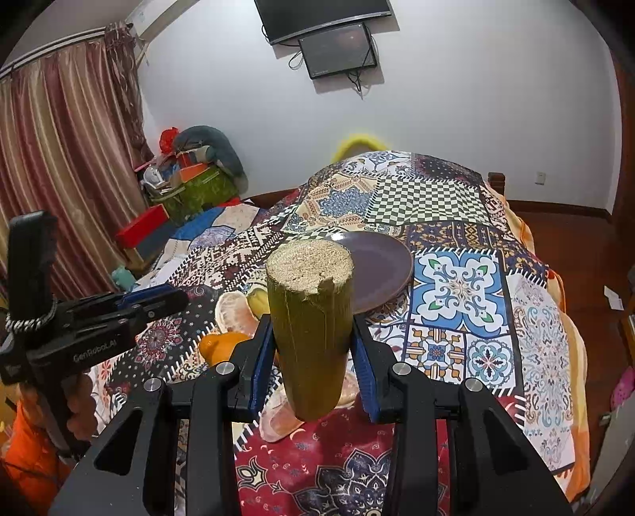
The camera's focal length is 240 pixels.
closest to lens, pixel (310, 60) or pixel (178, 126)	pixel (310, 60)
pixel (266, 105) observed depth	135.0 centimetres
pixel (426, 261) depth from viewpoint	31.3 centimetres
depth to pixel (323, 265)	9.4 centimetres
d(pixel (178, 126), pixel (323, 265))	218.3 centimetres
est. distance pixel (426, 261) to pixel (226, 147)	165.6 centimetres
